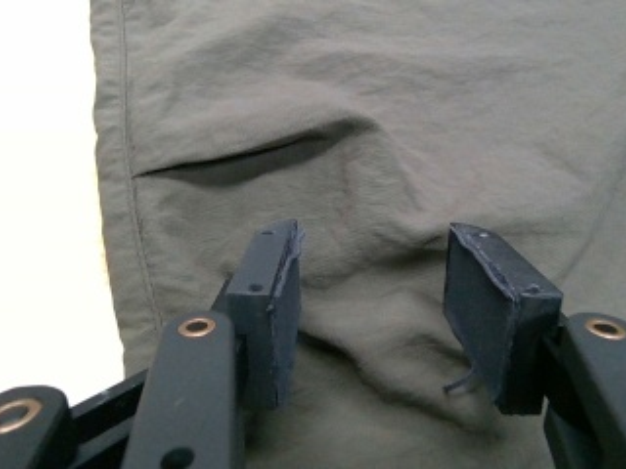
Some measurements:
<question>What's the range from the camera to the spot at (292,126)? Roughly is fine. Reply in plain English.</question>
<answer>The spot at (292,126) lies at roughly 14cm from the camera.</answer>
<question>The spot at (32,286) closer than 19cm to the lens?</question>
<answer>Yep</answer>
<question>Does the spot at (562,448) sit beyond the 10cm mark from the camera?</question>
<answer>Nope</answer>
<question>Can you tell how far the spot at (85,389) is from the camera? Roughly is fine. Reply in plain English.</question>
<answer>From the lens, the spot at (85,389) is about 11cm away.</answer>
